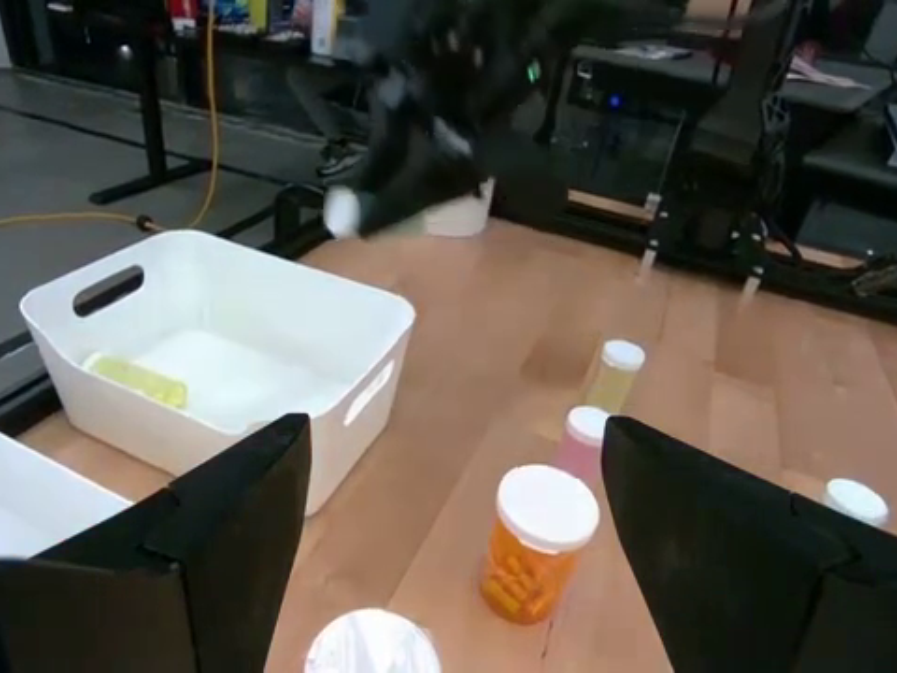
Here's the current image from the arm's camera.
[INFO] the yellowish bottle located at (625, 357) offset left or right of the jaws: 5.1 inches right.
[INFO] measured fingertip distance to the pinkish bottle located at (578, 455): 9.1 inches.
[INFO] forward end effector travel left to the yellowish bottle located at (625, 357): 10.2 inches.
[INFO] jaw tip to the orange bottle located at (550, 515) distance: 6.5 inches.
